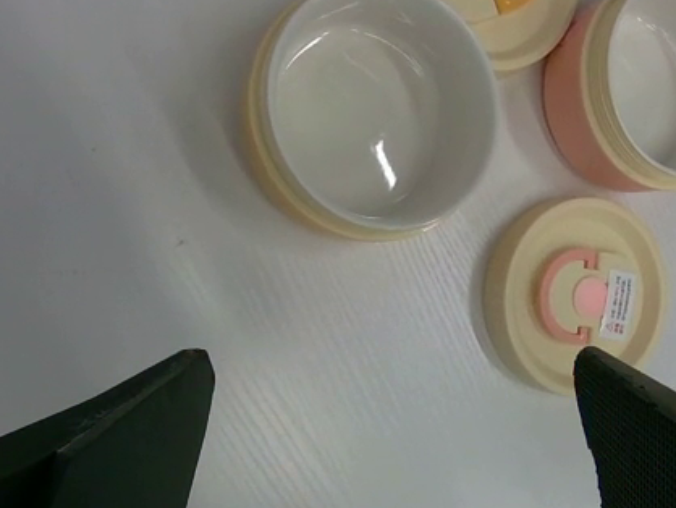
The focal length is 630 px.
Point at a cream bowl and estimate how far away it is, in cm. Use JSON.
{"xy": [376, 105], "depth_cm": 31.7}
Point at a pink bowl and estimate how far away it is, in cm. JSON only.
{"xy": [659, 81], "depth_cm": 38.0}
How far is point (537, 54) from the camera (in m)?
0.342
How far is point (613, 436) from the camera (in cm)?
12.4
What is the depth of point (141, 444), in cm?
11.0
